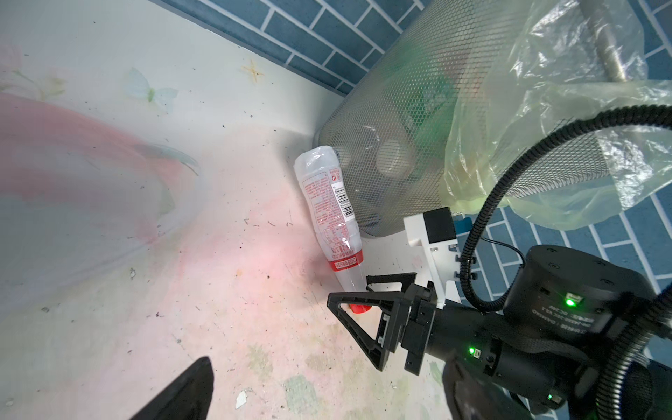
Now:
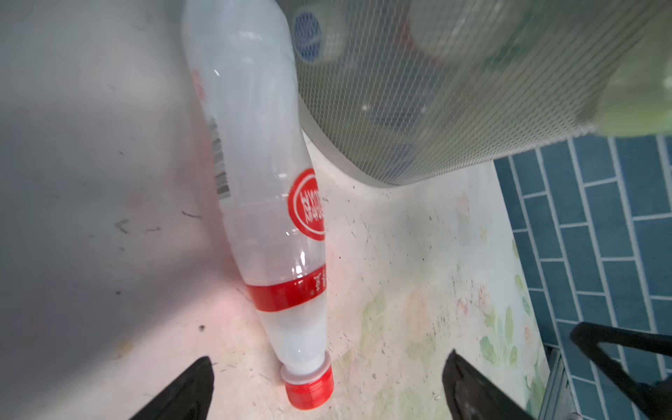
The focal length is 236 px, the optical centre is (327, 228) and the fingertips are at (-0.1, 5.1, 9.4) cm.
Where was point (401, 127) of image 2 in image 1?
[374, 203]
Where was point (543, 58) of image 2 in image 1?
[425, 181]
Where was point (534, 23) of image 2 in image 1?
[419, 169]
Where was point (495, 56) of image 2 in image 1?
[406, 178]
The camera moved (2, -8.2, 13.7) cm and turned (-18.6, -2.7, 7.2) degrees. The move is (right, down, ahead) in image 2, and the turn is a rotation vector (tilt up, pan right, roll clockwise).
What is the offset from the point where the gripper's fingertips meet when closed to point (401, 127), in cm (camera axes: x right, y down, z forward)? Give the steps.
In image 1: (374, 203)
Lens distortion: small
Without the rotation = (374, 203) rotated by (18.6, 2.7, -7.2) degrees = (382, 112)
Disparity in x = 382 - 401 = -19 px
Pixels from centre = 382 - 327 = 55 px
Depth = (focal length * move right - pixels from centre * move ahead) / disparity = (236 * 2 - 55 * 13.7) / (-19) = (472 - 753.5) / (-19) = -281.5 / (-19) = 14.8 cm
Right of the camera: about 4.7 cm
Down from the camera: about -6.0 cm
Offset = (right, down, depth) - fingertips = (4.7, -6.0, 14.8) - (-0.1, 5.1, 9.4) = (4.8, -11.1, 5.4) cm
Between the fingers? no
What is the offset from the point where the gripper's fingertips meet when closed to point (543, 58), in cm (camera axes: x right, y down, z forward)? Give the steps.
In image 1: (425, 181)
Lens distortion: small
Without the rotation = (425, 181) rotated by (18.6, 2.7, -7.2) degrees = (440, 75)
Disparity in x = 440 - 543 = -103 px
Pixels from centre = 440 - 327 = 113 px
Depth = (focal length * move right - pixels from centre * move ahead) / disparity = (236 * 2 - 113 * 13.7) / (-103) = (472 - 1548.1) / (-103) = -1076.1 / (-103) = 10.4 cm
Right of the camera: about 9.5 cm
Down from the camera: about -7.0 cm
Offset = (right, down, depth) - fingertips = (9.5, -7.0, 10.4) - (-0.1, 5.1, 9.4) = (9.6, -12.1, 1.0) cm
Between the fingers? no
